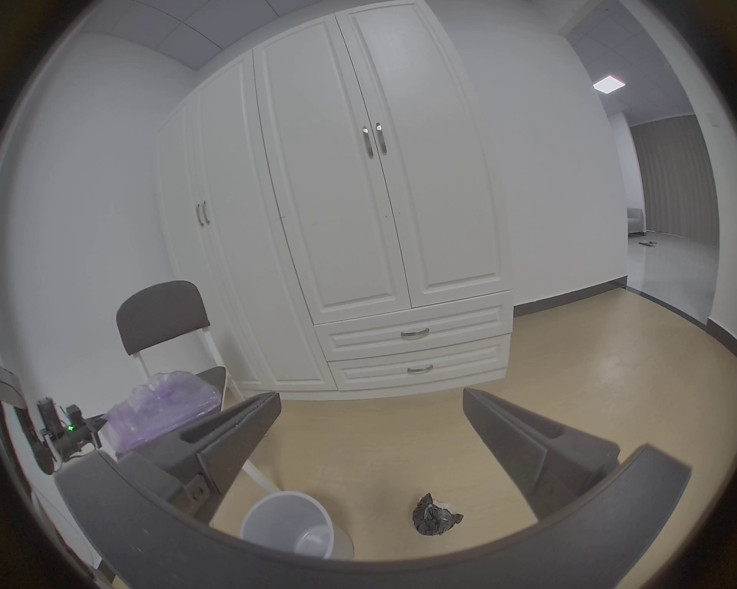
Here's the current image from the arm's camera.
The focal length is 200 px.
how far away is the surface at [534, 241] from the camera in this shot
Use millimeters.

Roughly 1057 millimeters from the viewpoint.

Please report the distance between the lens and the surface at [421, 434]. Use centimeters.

Around 65.8 centimeters.

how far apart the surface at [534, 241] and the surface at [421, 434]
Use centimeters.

132.1 centimeters or so.

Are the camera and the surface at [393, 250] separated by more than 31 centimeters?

yes

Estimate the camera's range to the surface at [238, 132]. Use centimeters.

Its depth is about 57.4 centimeters.

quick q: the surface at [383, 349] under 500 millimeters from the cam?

no

